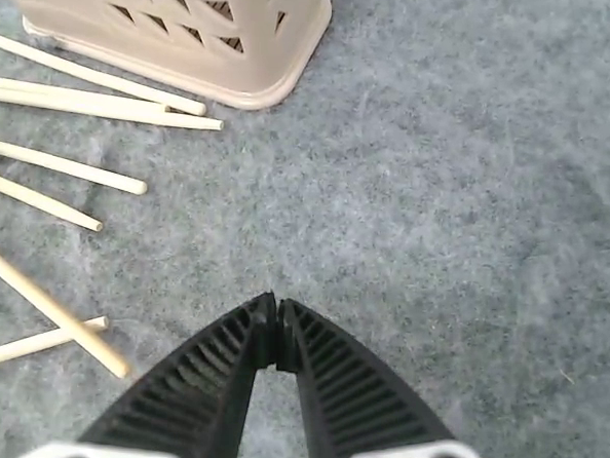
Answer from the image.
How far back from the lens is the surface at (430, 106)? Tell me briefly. 18.5 cm or so.
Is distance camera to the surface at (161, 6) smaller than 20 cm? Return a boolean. true
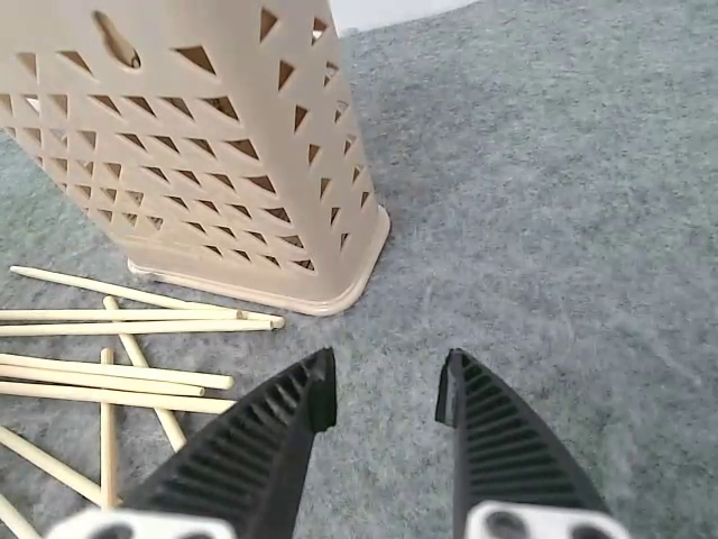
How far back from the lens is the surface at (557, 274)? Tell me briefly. 21.8 cm or so.
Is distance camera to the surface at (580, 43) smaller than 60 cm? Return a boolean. true
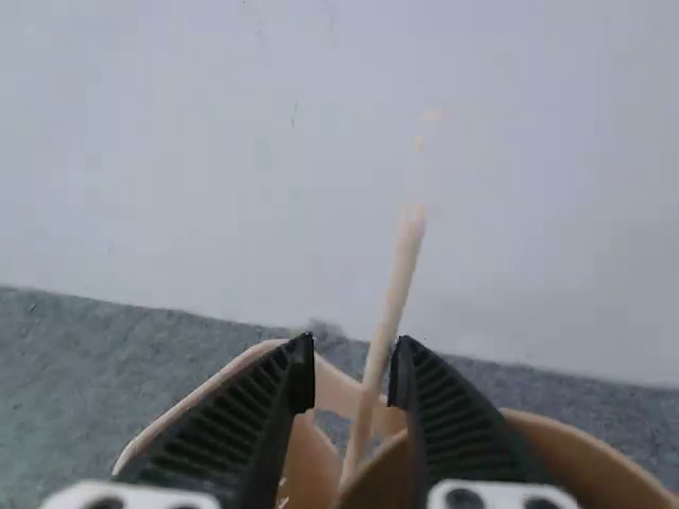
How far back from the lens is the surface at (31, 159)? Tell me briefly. 42.2 cm or so.
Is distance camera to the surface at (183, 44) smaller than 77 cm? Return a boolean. true
